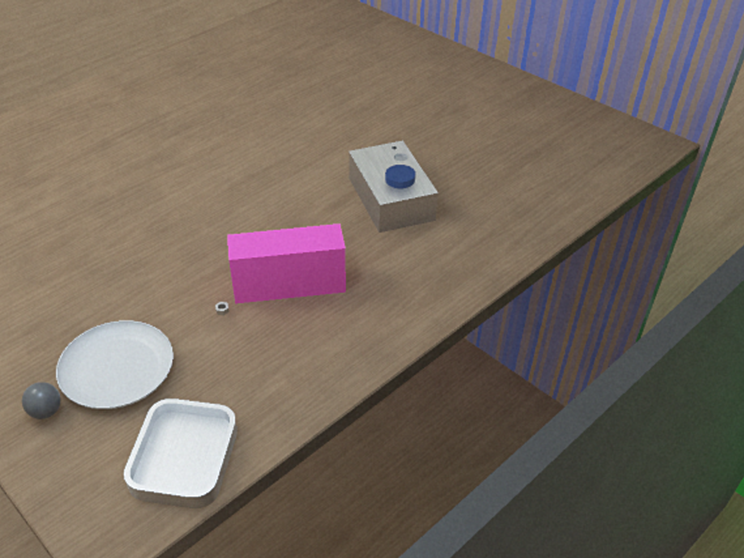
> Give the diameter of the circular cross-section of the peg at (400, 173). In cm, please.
4
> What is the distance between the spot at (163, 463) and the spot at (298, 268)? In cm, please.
30
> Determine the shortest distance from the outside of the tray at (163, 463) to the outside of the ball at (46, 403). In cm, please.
11
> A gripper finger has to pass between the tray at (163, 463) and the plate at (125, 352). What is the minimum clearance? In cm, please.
2
